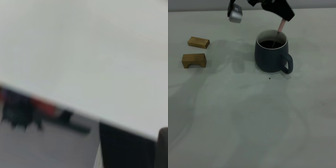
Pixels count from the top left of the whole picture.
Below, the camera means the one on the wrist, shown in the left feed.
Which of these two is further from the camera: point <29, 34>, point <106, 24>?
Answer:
point <29, 34>
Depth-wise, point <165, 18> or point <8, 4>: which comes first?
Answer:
point <165, 18>
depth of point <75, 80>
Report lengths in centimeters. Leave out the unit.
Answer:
50.9
